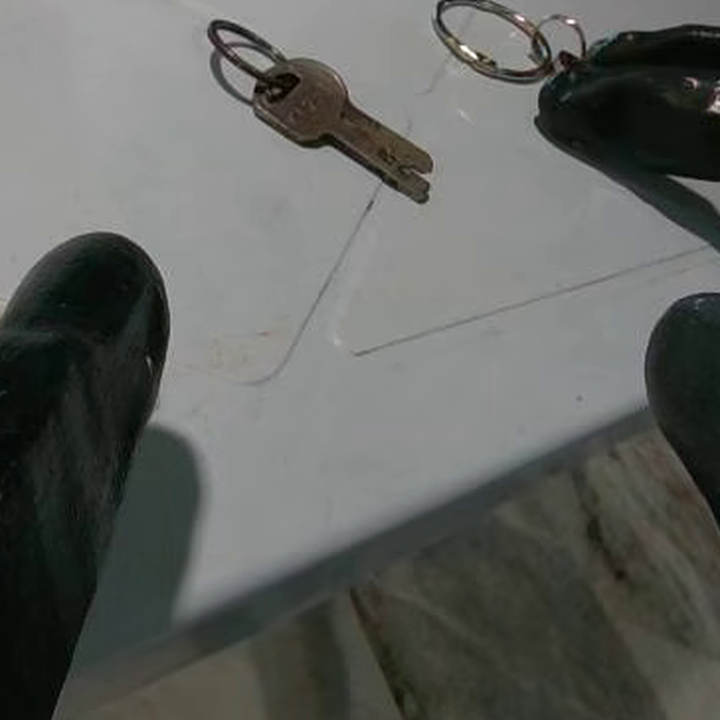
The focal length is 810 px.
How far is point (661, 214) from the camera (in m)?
0.229
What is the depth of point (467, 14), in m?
0.268
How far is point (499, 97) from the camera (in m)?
0.240
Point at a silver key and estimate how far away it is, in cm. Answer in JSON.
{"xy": [303, 103], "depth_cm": 20.3}
